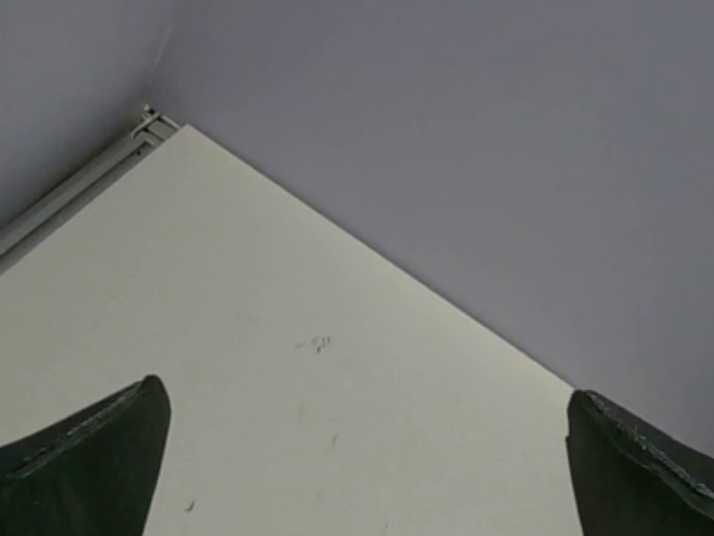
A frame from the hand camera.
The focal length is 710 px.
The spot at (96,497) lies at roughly 4 inches from the camera.
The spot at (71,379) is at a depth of 21 inches.
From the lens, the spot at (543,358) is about 33 inches away.
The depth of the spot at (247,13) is 28 inches.
